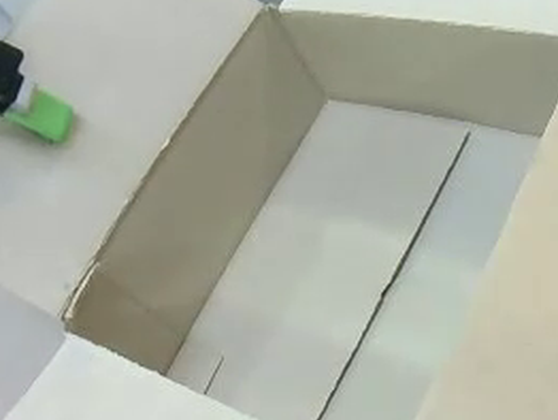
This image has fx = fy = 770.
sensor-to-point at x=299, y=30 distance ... 51.7 cm
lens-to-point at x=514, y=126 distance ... 48.4 cm
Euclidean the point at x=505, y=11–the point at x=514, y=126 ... 9.0 cm
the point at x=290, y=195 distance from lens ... 53.8 cm
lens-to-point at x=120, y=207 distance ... 45.2 cm
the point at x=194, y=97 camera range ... 48.0 cm
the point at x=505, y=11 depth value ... 42.2 cm
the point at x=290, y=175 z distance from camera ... 54.8 cm
